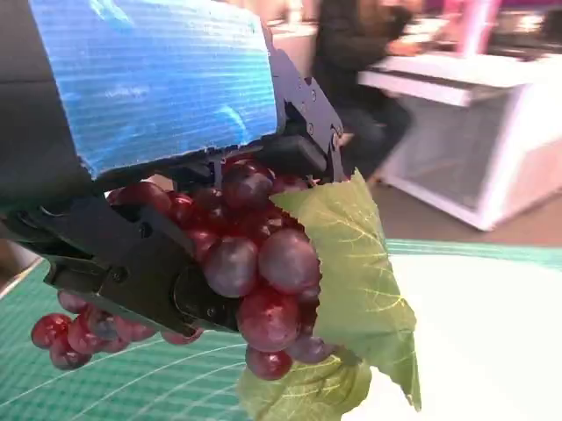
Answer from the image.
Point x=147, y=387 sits 0.25m from the camera.
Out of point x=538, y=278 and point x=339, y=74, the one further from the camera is point x=339, y=74.
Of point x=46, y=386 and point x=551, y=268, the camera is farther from point x=551, y=268.
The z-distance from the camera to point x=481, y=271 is 0.35m.
